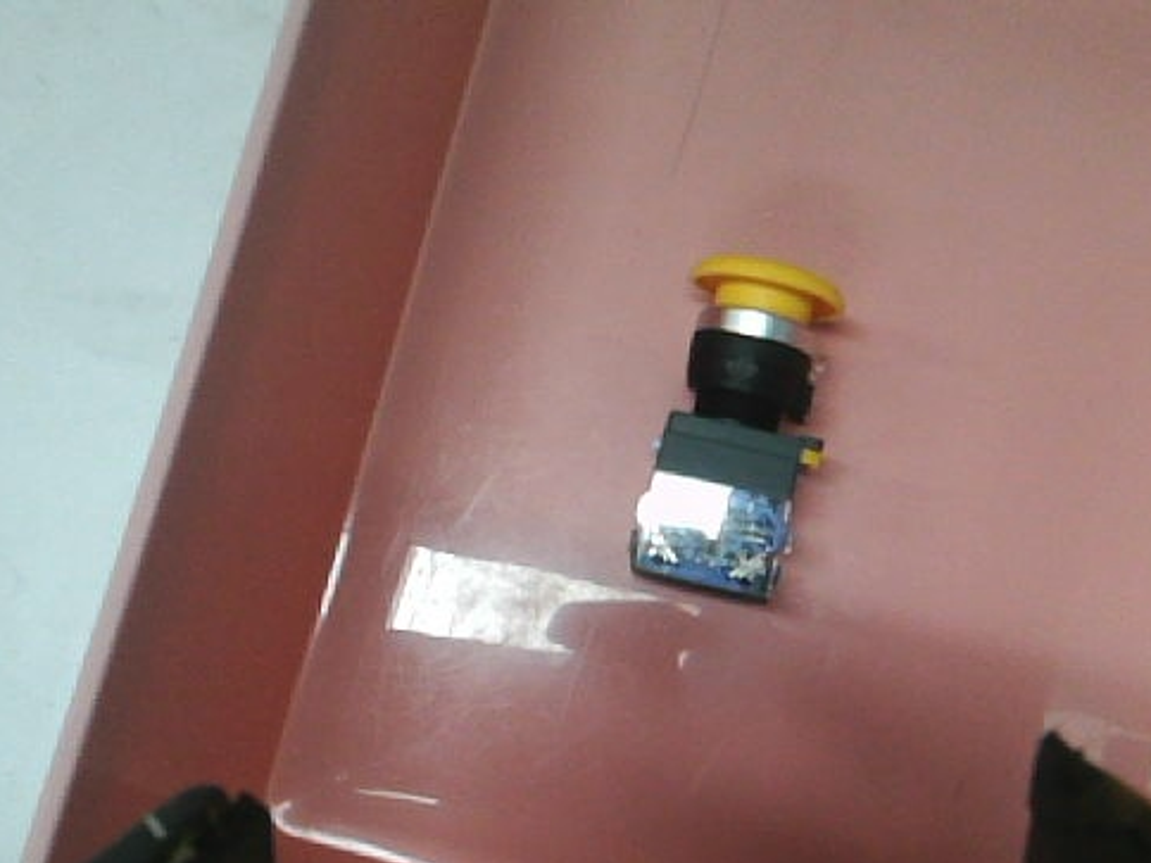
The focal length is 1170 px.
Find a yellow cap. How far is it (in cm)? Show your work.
Position in the image: (745, 284)
Edge pixels: (693, 273), (842, 301)
Span in pixels = √((842 − 693)² + (301 − 273)²) = 152 px
Physical span ≈ 3.6 cm
Depth = focal length × physical span ÷ span in pixels = 1170 × 3.6 ÷ 152 = 27.7 cm
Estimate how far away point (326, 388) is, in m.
0.27
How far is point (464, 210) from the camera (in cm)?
30.5
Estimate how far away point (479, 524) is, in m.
0.30
